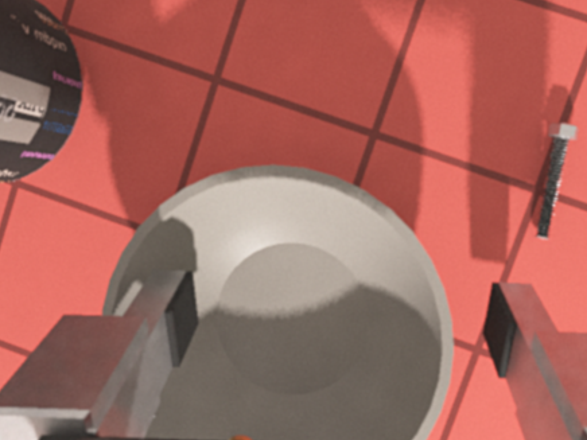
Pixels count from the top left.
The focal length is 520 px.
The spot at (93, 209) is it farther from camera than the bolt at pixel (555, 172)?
Yes.

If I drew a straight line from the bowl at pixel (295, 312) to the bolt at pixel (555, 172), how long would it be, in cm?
9.4 cm.

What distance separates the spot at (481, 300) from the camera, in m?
0.165 m.

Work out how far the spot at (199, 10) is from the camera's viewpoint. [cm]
17.7 cm.

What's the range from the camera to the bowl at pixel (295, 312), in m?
0.172 m.

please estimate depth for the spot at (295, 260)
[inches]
6.7 in.

